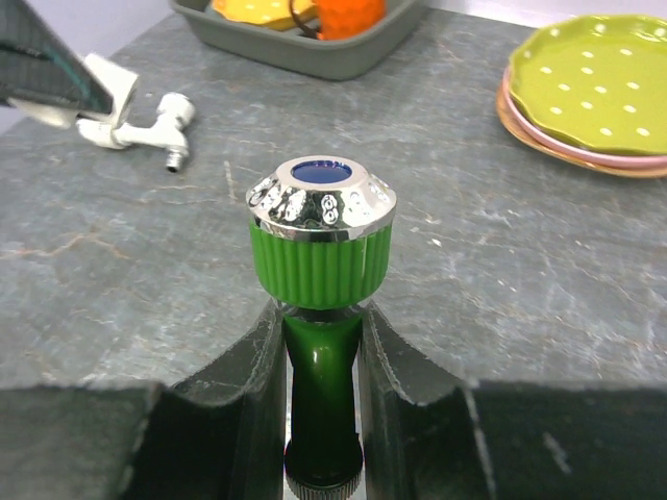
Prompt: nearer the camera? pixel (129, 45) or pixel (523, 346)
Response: pixel (523, 346)

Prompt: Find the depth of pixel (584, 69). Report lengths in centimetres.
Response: 40.4 cm

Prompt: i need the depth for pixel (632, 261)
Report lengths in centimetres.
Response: 32.5 cm

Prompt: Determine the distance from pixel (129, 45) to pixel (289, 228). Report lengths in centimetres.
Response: 71.9 cm

